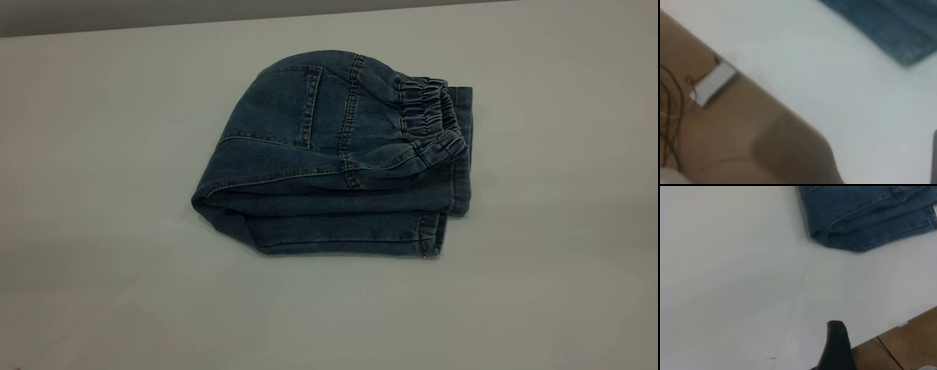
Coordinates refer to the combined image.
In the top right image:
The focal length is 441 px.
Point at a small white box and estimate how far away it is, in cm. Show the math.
Location: (711, 81)
Edges: (694, 100), (730, 66)
Size in the image = √((730 - 694)² + (100 - 66)²) = 50 px
Real size ≈ 5.4 cm
Distance = focal length · real size / size in the image = 441 · 5.4 / 50 = 47.6 cm
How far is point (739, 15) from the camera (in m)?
0.545
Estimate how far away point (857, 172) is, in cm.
44.4
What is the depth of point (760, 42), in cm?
52.4
